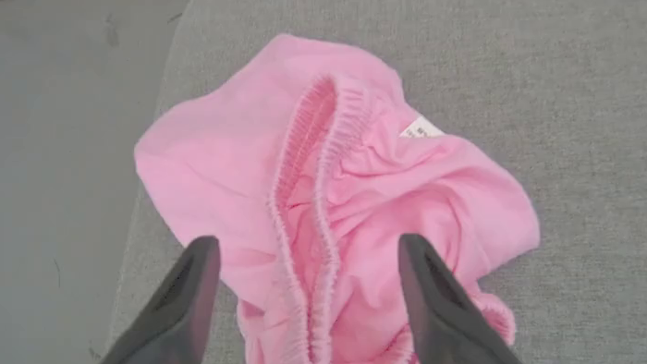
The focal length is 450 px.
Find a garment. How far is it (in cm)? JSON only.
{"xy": [219, 169], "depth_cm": 20.4}
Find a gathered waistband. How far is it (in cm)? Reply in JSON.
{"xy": [297, 180], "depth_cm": 17.7}
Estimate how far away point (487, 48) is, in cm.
24.5
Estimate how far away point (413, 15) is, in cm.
27.0
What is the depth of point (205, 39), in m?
0.330
